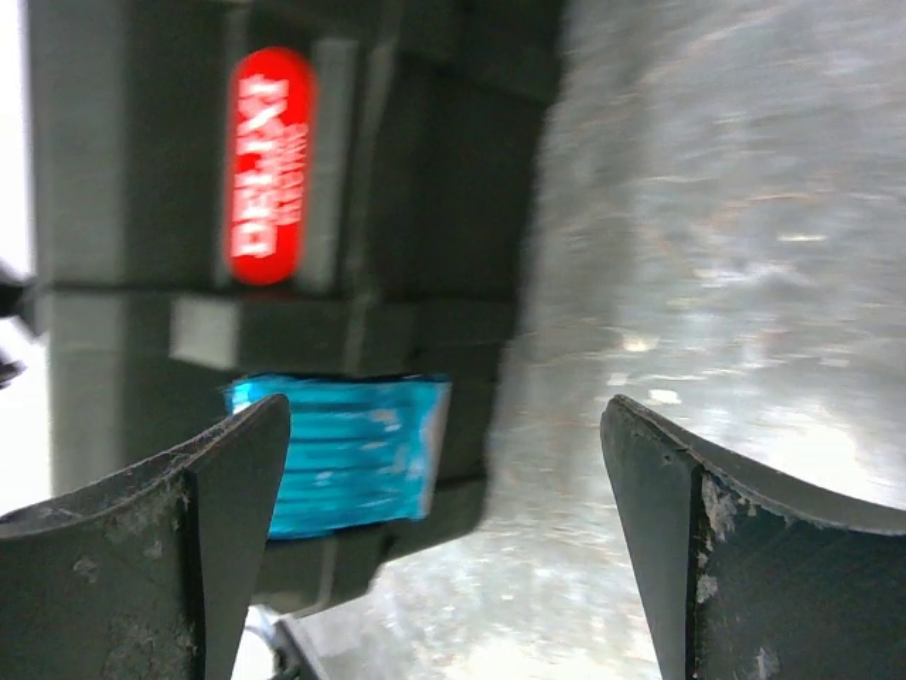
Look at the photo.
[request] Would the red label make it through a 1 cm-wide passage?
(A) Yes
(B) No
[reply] B
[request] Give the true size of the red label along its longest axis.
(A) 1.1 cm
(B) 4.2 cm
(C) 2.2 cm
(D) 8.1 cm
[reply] D
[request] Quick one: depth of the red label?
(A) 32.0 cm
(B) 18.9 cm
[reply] B
